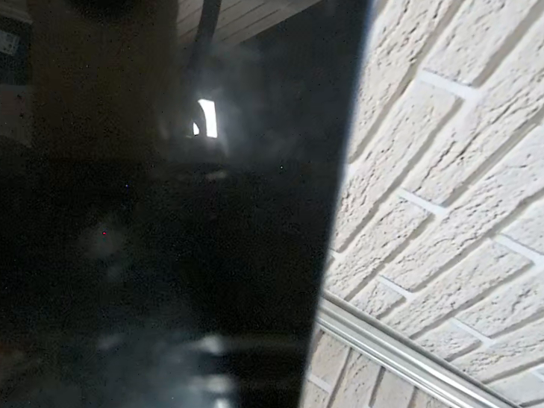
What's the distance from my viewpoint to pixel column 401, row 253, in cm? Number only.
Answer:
69.4
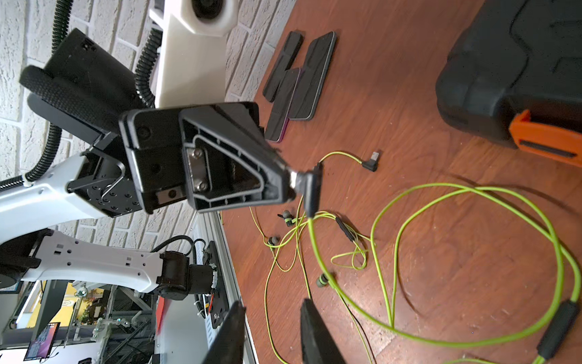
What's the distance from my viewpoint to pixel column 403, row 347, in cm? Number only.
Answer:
21.5
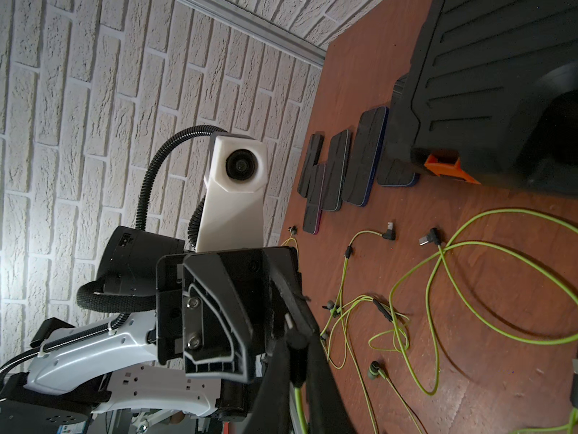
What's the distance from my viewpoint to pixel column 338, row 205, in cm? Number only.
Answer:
43.9
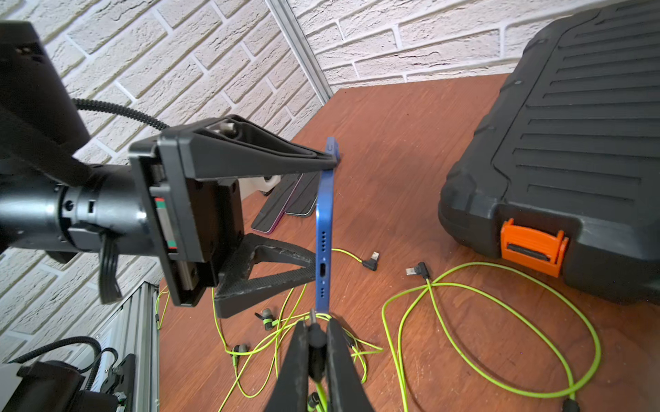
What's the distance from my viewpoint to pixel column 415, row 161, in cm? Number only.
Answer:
35.2
